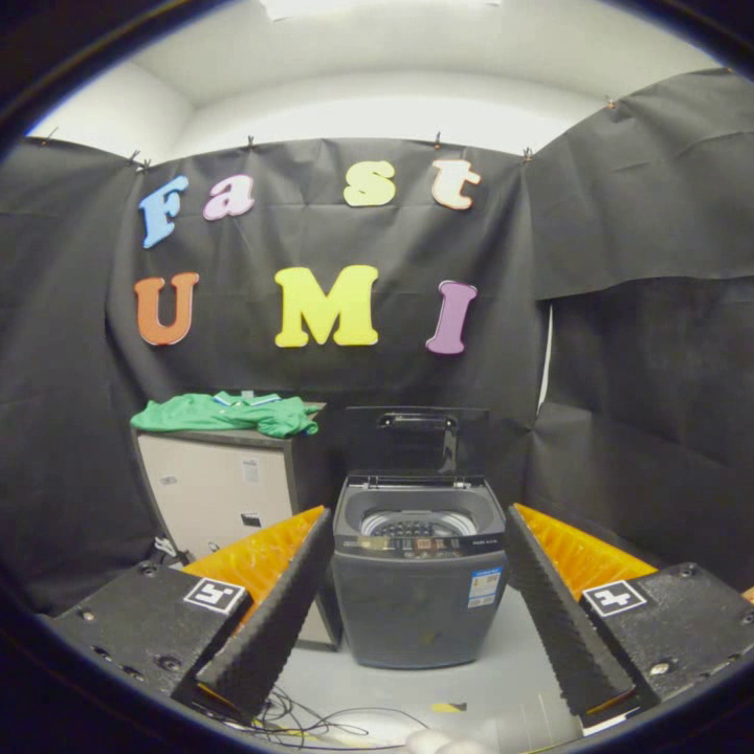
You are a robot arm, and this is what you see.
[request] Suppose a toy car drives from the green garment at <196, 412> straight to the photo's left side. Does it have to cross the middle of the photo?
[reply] no
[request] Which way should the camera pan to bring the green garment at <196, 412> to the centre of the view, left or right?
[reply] left
